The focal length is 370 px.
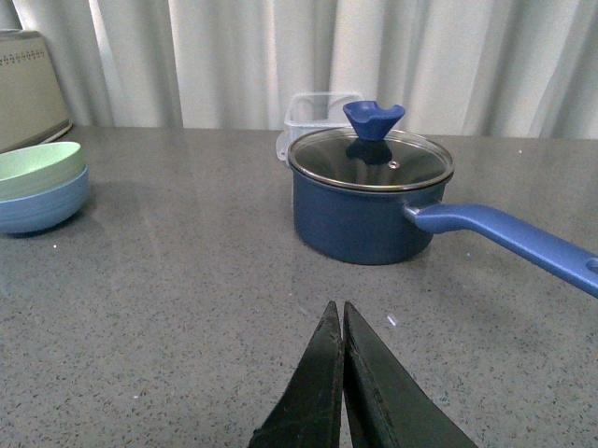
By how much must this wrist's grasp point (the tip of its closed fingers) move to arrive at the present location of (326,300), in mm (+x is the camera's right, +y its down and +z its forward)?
(16, 40, 226)

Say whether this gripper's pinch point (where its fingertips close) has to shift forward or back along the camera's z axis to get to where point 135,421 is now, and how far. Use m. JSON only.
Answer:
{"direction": "forward", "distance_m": 0.132}

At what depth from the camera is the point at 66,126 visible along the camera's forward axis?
750 millimetres

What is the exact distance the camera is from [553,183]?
1.783ft

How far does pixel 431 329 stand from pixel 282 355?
12.1 cm

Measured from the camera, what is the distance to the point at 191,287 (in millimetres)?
340

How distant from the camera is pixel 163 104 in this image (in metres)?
0.78

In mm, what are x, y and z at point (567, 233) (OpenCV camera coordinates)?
(309, 6, 425)

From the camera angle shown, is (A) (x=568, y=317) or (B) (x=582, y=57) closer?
(A) (x=568, y=317)

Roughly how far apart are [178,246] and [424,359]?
0.27 m

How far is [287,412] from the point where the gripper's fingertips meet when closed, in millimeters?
40

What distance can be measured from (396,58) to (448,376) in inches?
23.69

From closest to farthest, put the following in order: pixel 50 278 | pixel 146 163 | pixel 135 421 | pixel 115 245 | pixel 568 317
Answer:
pixel 135 421, pixel 568 317, pixel 50 278, pixel 115 245, pixel 146 163

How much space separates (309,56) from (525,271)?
1.719ft

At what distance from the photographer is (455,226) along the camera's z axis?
283mm

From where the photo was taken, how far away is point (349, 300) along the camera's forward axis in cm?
32.7

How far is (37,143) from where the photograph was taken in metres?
0.67

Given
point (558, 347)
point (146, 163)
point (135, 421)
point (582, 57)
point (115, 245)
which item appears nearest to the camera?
point (135, 421)

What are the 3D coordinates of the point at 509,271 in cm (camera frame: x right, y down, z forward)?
(20.6, 4.2, 36.3)

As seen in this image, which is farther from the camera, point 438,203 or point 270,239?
point 270,239

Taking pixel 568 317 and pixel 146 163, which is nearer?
pixel 568 317

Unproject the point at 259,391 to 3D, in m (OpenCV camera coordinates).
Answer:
(-0.027, 0.110, 0.249)

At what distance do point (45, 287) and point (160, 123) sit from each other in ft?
1.74

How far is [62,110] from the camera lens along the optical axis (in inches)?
28.76

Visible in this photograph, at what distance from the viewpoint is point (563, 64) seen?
66.5 cm

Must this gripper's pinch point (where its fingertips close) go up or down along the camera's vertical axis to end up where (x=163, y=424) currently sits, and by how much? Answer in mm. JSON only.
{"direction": "down", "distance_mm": 100}

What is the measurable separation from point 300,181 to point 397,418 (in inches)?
12.20
